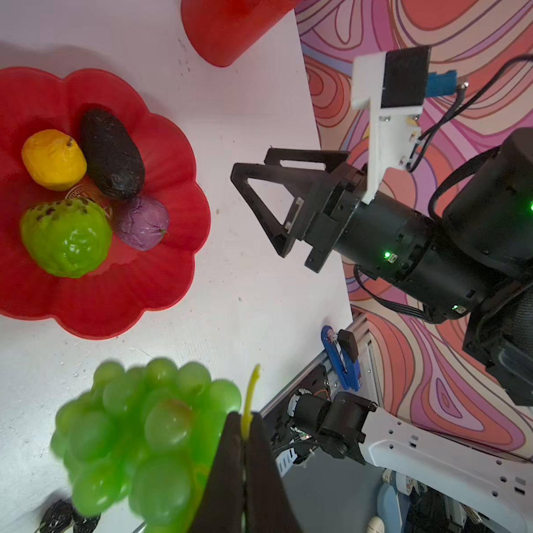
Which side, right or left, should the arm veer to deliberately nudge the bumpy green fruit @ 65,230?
left
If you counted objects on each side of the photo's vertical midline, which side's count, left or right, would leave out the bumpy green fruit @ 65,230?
right
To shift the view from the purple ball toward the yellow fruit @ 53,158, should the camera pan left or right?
left
